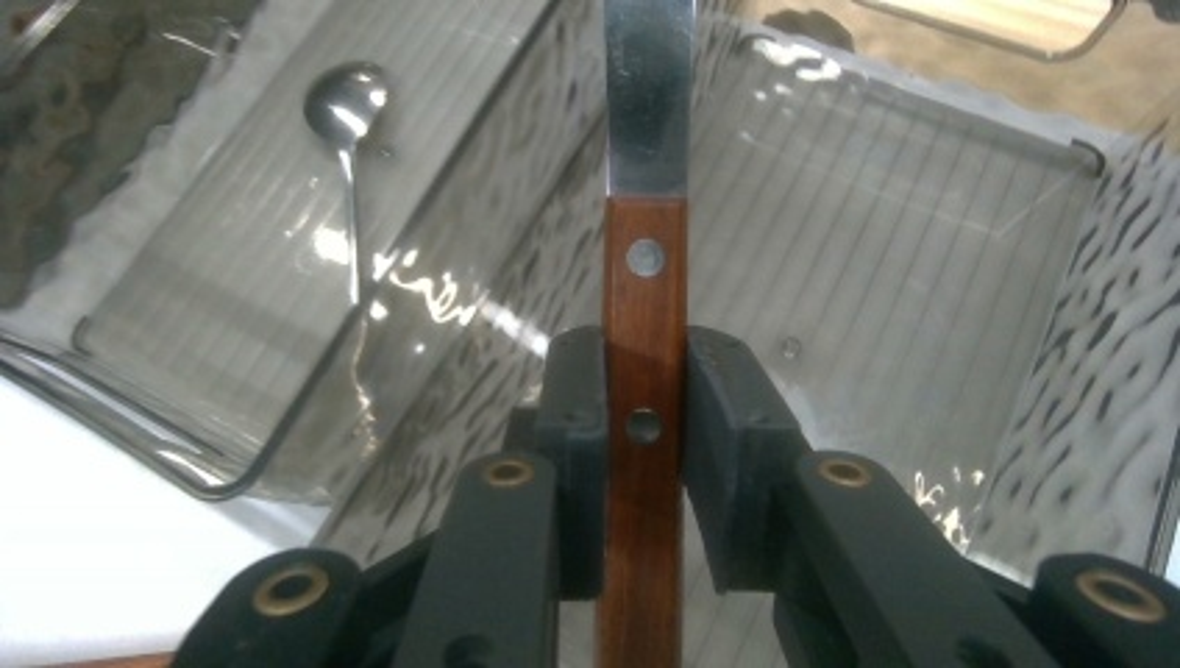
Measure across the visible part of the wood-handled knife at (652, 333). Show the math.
Physical size: about 1.1 cm
Edges: (605, 333), (682, 334)
Size in pixels = sqrt((682 - 605)^2 + (334 - 333)^2) = 77 px
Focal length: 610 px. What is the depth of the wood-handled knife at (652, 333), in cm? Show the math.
Distance from the camera = focal length * physical size / size in pixels = 610 * 1.1 / 77 = 8.7 cm
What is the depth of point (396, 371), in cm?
17.9
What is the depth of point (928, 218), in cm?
22.6
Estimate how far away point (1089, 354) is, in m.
0.173
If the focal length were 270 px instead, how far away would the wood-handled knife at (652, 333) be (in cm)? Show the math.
Distance from the camera = focal length * physical size / size in pixels = 270 * 1.1 / 77 = 3.9 cm
